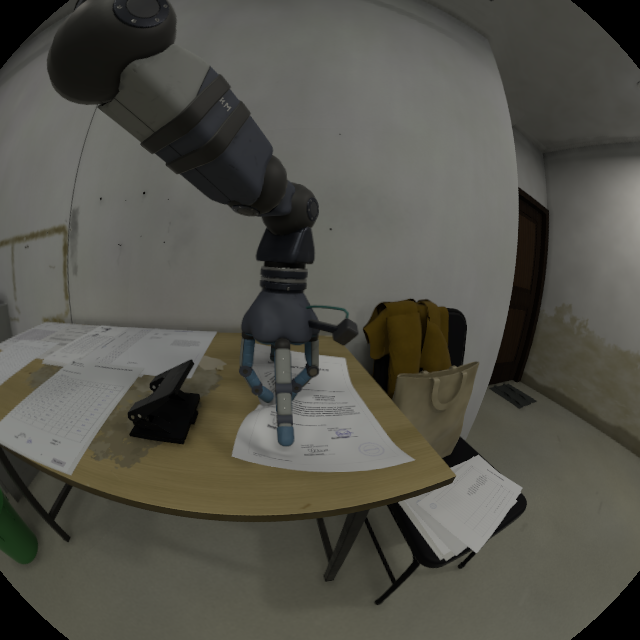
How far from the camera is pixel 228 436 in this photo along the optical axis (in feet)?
0.93

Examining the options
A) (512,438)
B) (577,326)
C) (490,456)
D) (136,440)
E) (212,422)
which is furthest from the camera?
(577,326)

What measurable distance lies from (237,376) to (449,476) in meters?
0.40

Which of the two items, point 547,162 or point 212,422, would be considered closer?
point 212,422

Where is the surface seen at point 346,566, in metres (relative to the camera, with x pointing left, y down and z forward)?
(-0.095, 0.883, 0.555)

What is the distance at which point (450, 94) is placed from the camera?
61.7cm

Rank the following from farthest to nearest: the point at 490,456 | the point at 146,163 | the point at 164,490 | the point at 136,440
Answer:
the point at 490,456 → the point at 146,163 → the point at 136,440 → the point at 164,490

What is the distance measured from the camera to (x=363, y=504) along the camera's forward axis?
0.20m

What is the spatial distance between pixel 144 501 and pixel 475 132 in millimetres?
1406

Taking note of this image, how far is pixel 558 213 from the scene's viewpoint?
1.52 meters

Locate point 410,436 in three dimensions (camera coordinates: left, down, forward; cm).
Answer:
(-13.2, 17.0, 31.4)

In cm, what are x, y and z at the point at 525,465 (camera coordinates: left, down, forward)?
(-127.0, 90.0, 94.0)

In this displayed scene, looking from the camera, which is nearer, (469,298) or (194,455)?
(194,455)

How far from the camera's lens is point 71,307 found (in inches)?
21.43

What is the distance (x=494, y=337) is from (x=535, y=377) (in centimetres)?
187.6

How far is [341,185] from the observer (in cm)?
65.7

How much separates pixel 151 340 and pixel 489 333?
129.4cm

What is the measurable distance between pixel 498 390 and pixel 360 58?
271.9cm

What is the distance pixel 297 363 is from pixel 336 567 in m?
0.64

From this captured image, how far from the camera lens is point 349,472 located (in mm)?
246

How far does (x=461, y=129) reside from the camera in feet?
2.20

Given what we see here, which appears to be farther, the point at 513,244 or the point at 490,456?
the point at 490,456

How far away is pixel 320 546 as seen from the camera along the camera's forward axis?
64.3cm
